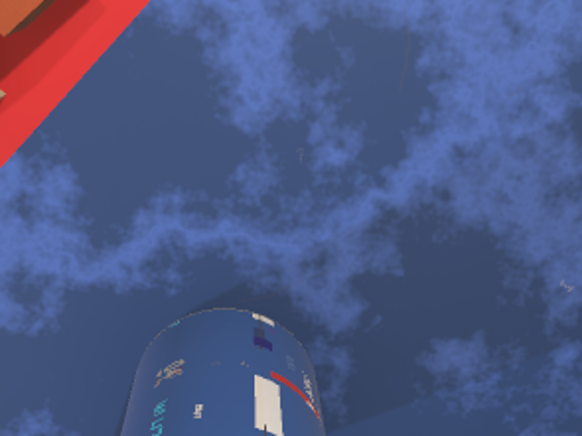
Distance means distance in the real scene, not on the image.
[INFO] dist the point at (196,338) to the point at (573,131): 15.9 centimeters.
[INFO] range to the point at (283,379): 29.1 centimeters.
[INFO] the point at (369,354) depth from viewpoint: 34.6 centimeters.
[INFO] distance from camera to the point at (196,338): 30.9 centimeters.
